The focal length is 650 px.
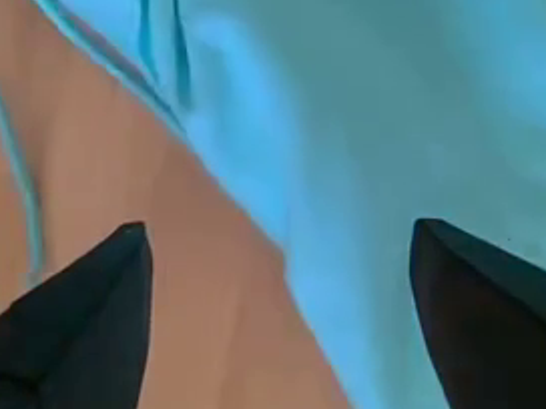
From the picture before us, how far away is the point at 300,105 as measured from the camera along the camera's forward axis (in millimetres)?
242

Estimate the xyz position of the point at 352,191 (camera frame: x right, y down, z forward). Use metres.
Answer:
(0.029, -0.005, 0.246)

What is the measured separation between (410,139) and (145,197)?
0.11 meters

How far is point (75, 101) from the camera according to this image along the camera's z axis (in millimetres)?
269

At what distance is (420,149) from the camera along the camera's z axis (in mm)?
249

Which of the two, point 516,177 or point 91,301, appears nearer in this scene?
point 91,301

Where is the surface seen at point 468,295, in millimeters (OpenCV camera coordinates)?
(25, 12, 88)

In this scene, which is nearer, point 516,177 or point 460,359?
point 460,359

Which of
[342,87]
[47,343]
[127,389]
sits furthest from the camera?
[342,87]

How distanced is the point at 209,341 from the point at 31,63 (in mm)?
140

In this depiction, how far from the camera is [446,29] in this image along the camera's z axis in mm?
249

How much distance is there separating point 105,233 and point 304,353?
0.10m

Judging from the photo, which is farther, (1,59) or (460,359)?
(1,59)

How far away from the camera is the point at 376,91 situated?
246 mm

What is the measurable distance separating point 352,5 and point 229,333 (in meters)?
0.14

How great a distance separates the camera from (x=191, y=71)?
0.810ft

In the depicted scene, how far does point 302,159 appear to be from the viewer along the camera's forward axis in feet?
0.80

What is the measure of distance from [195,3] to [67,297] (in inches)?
7.18

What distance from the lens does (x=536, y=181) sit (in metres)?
0.26

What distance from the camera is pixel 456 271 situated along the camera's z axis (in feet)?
0.30

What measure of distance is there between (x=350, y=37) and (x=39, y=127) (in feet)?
0.44

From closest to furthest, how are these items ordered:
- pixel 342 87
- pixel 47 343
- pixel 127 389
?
pixel 47 343
pixel 127 389
pixel 342 87

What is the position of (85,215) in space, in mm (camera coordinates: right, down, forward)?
(-80, 4, 273)
